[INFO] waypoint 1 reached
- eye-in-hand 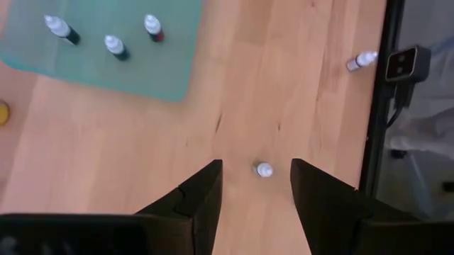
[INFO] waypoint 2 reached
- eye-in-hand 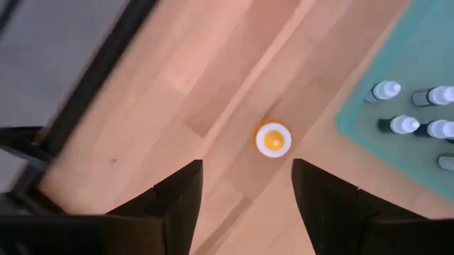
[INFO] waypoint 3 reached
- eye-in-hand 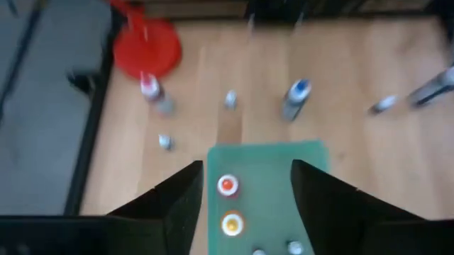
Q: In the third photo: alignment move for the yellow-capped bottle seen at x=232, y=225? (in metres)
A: 0.006 m to the left / 0.217 m down
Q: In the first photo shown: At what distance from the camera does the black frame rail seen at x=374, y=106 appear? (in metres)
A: 0.365 m
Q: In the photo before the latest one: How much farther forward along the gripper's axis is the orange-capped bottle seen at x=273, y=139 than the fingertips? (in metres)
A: 0.139 m
